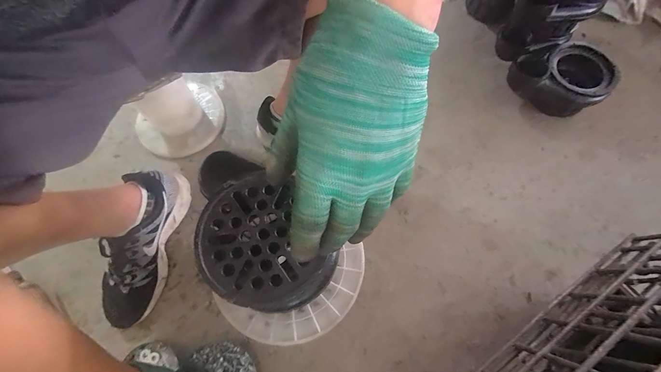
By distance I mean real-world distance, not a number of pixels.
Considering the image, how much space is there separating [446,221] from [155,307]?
598 mm

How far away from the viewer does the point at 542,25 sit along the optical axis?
0.582 metres

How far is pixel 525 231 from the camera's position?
2.034 ft

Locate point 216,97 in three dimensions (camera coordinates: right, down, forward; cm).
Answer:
(-27.8, -21.7, 72.7)

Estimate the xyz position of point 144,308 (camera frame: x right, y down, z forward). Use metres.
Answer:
(-0.338, 0.223, 0.540)

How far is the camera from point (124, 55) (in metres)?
0.335

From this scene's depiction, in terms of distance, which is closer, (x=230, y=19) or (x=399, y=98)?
(x=399, y=98)

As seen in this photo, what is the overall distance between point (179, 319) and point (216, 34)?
50.0 cm

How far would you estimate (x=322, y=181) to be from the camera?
17.9 cm

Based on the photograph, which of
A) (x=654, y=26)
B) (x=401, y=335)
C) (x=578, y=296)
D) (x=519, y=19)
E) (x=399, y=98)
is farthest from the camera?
(x=654, y=26)

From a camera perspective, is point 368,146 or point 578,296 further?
point 578,296

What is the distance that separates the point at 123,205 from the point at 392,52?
507mm

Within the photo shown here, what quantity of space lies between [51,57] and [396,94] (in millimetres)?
354

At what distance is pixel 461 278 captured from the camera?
57.9 cm

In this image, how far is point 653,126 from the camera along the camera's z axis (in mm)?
591

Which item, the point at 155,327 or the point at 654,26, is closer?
the point at 155,327

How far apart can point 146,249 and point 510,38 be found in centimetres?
87.1

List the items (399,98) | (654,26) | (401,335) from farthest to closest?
(654,26) → (401,335) → (399,98)

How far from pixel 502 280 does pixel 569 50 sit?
1.769 ft

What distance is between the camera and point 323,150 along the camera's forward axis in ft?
0.557

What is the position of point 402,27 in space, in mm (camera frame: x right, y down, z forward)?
(37, -82, 154)

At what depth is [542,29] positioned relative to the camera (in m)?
0.598

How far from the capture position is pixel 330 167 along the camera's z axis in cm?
17.3
